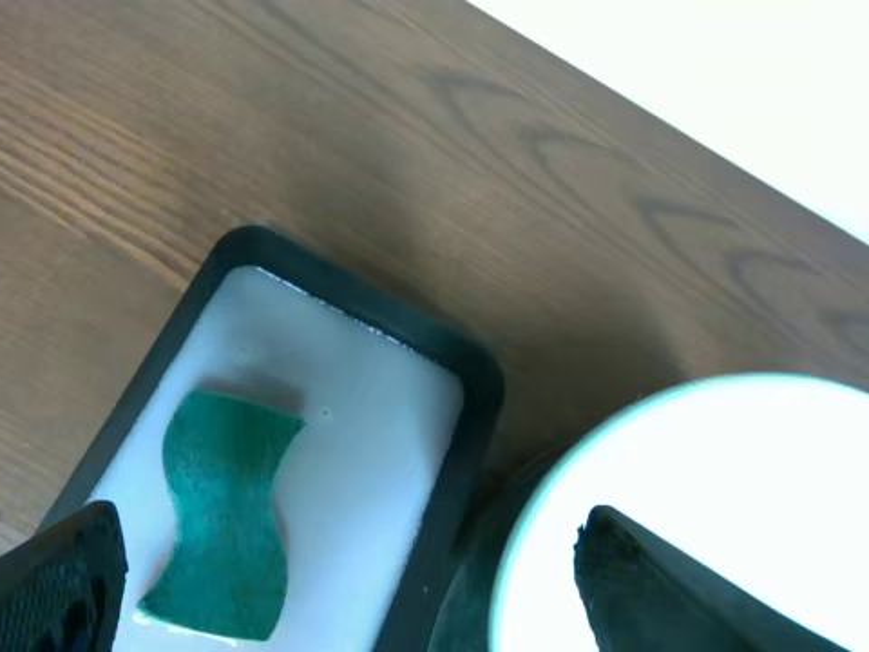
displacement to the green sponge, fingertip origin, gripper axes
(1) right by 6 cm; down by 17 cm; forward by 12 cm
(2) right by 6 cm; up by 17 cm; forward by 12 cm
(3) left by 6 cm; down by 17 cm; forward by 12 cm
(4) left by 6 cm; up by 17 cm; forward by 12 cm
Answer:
3
